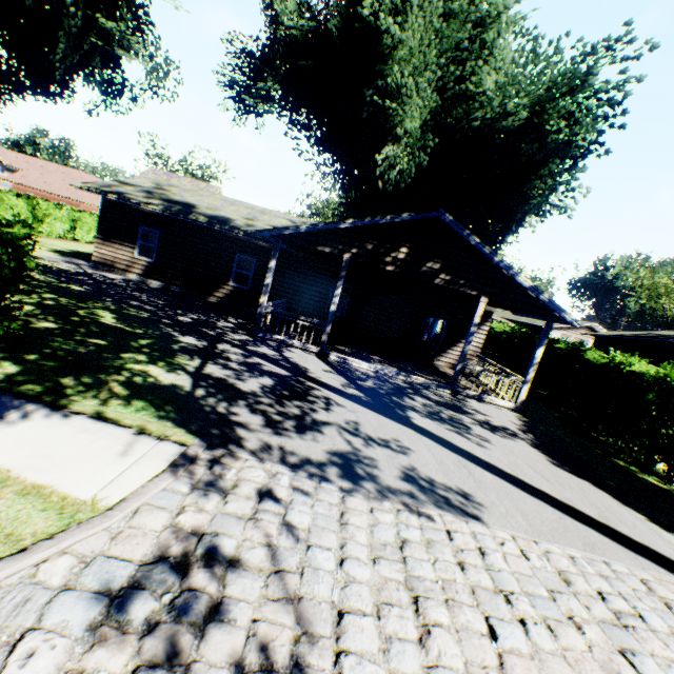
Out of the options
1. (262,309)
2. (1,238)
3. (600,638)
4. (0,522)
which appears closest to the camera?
(0,522)

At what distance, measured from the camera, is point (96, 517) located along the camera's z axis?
3.08 metres

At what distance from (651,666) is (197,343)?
979 cm

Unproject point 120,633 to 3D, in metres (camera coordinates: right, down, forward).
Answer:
(-1.50, 2.05, 2.33)

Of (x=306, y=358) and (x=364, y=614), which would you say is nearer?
(x=364, y=614)

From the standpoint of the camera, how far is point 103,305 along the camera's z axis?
10.6m

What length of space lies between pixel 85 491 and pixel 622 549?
293 inches

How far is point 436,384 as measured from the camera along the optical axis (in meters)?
12.2

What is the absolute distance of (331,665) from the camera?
2.49 metres

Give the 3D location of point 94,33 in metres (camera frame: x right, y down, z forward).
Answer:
(-13.39, -16.76, 18.59)

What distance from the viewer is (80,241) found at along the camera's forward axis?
27.2 metres

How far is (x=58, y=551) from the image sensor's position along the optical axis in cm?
274

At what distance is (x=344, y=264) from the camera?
11.8 m

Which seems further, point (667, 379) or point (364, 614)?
point (667, 379)

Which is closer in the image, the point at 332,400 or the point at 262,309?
the point at 332,400

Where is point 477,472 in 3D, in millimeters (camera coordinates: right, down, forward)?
(2707, 2605, 6488)

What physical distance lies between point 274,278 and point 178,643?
1559 cm

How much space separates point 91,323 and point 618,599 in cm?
1123

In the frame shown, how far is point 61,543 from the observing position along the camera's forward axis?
9.04 feet

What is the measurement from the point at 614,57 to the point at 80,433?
22.5 metres

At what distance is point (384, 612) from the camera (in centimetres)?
300

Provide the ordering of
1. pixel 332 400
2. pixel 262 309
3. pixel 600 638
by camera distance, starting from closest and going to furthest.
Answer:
1. pixel 600 638
2. pixel 332 400
3. pixel 262 309

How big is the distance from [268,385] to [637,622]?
6737mm
